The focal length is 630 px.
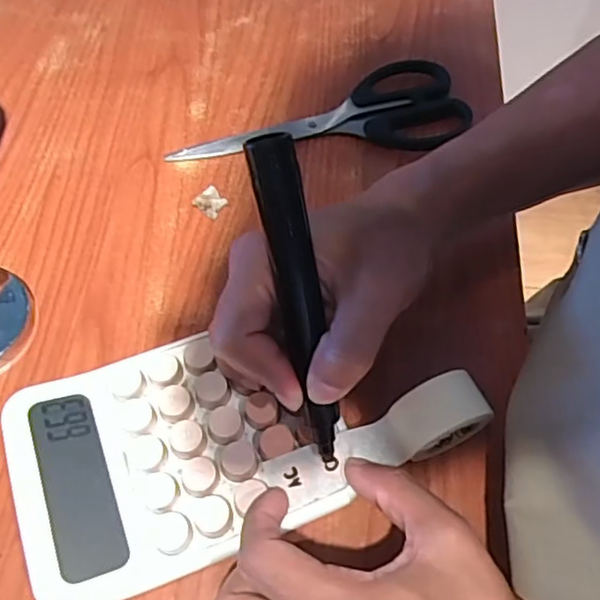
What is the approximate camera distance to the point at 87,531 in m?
0.281

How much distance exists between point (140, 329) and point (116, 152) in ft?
0.459

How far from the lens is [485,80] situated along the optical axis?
0.450m

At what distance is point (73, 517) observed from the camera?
0.284 m

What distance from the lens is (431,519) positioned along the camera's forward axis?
0.253 meters

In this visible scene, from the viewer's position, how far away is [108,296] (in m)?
0.367

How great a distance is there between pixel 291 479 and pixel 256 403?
4.0 cm

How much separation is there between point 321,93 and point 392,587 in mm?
345

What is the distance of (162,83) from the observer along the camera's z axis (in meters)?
0.460

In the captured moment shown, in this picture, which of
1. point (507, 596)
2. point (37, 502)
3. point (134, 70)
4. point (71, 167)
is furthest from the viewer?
point (134, 70)

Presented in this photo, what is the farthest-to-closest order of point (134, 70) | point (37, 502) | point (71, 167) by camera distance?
point (134, 70)
point (71, 167)
point (37, 502)

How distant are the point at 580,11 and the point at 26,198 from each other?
1480mm

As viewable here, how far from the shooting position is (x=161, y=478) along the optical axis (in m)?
0.290

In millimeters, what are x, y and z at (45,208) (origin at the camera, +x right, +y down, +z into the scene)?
(-163, -58, 401)

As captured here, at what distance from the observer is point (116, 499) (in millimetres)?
292

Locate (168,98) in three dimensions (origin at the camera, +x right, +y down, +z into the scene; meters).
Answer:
(-0.094, -0.145, 0.452)

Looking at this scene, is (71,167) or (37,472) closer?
(37,472)

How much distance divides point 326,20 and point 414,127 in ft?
0.436

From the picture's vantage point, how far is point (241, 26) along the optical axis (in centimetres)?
49.1

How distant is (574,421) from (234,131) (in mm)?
291

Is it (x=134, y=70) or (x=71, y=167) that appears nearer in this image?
(x=71, y=167)

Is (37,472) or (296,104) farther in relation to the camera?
(296,104)

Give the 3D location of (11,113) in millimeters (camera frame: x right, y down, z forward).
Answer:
(-203, -131, 442)
